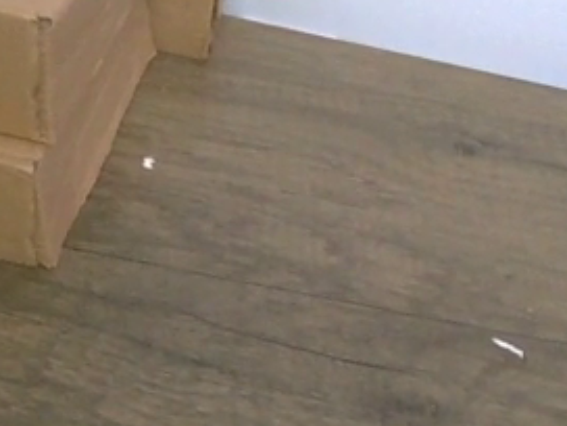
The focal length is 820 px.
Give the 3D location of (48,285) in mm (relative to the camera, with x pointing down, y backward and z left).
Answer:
(28, -316, 92)

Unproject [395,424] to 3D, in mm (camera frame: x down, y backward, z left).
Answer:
(78, -299, -41)

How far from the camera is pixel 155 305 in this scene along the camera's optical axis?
1.049 ft

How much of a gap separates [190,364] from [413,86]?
26.1 centimetres

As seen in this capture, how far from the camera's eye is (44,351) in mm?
291

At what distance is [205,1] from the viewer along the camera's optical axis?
1.469 ft

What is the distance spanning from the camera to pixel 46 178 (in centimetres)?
30.2

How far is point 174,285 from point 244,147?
0.106m

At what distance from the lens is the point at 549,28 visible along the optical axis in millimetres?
540

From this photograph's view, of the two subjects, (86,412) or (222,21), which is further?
(222,21)

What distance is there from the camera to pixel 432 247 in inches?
15.11

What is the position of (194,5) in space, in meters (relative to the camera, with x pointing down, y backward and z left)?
(-0.112, -0.448, 0.048)

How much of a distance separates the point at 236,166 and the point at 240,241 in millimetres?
55

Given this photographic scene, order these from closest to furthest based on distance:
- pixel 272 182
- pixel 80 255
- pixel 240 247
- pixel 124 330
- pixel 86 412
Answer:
pixel 86 412, pixel 124 330, pixel 80 255, pixel 240 247, pixel 272 182

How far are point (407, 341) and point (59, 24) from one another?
180 mm

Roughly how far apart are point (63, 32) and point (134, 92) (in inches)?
5.67

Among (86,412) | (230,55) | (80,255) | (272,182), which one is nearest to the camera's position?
(86,412)

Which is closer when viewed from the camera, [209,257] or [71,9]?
[71,9]

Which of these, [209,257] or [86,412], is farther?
[209,257]

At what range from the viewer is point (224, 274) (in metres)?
0.340

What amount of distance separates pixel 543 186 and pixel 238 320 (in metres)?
0.204

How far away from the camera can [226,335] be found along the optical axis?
0.316m

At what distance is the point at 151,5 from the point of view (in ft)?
1.459
